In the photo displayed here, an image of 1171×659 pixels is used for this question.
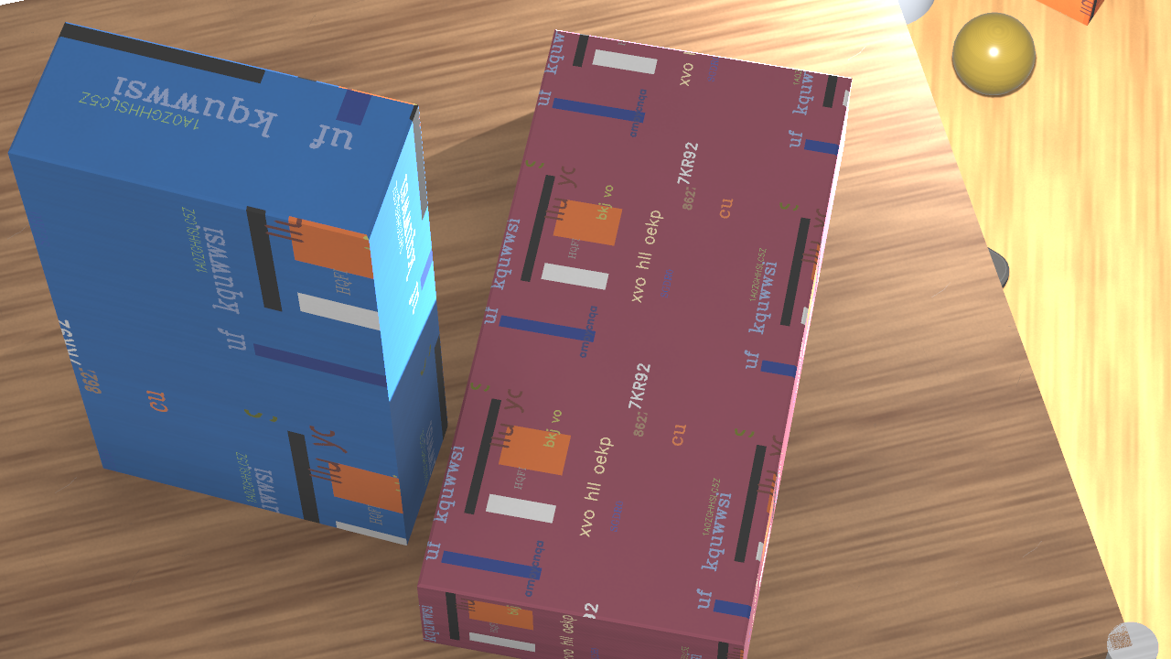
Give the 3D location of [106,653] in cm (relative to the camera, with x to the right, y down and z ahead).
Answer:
(-13.1, 8.8, 86.8)

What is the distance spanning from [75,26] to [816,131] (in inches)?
9.22

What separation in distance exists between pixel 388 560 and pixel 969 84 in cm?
72.0

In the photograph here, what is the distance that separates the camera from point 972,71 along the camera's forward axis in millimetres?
1526

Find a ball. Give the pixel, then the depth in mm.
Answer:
(993, 53), 1520 mm

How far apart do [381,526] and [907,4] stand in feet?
2.423

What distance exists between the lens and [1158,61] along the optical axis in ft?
5.120

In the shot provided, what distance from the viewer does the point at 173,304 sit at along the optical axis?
0.795 m

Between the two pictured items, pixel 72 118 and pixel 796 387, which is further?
pixel 796 387

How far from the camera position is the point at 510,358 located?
0.870 m

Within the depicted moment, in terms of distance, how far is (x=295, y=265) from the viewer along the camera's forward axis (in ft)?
2.493

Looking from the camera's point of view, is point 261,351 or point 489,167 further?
point 489,167

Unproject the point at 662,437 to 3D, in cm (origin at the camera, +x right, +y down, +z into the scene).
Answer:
(2.1, 2.9, 85.8)

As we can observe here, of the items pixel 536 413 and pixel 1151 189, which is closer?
pixel 536 413

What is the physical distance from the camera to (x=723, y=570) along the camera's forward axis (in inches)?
33.01

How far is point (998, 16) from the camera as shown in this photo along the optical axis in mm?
1529

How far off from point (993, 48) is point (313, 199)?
2.704ft

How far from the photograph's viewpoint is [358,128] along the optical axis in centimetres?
75.3
